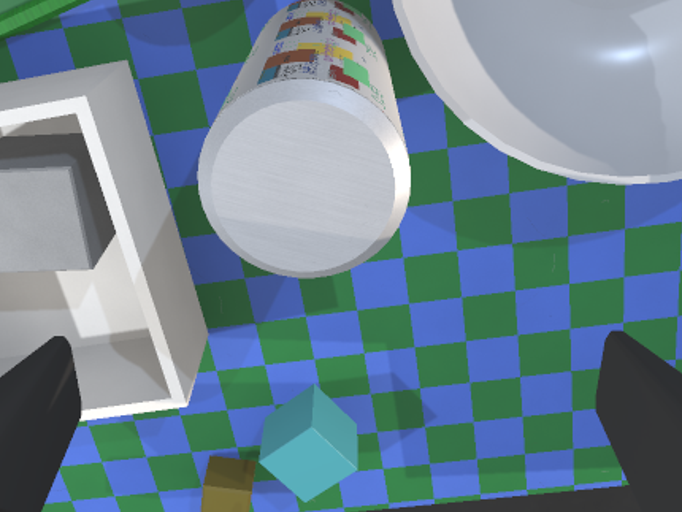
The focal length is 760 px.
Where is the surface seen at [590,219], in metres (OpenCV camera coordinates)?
(0.109, -0.016, 0.335)

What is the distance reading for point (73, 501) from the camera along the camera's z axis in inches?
16.25

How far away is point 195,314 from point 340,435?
0.09 m

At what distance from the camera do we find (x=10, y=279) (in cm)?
34.7

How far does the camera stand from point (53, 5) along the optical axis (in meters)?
0.29

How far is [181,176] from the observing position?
0.33 m

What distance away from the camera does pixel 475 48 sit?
27.9 cm

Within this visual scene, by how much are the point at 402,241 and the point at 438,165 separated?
1.52 inches

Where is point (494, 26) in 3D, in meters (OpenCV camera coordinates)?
(0.057, -0.086, 0.284)

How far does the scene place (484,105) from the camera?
272 mm

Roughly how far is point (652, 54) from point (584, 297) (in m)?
0.11

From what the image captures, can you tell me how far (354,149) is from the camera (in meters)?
0.18

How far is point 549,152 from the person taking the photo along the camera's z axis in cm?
27.4

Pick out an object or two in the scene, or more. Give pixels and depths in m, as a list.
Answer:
- can (308, 146): 0.180 m
- block (37, 205): 0.283 m
- pencil (13, 22): 0.289 m
- cube (310, 444): 0.351 m
- bin (5, 317): 0.356 m
- bowl (616, 7): 0.290 m
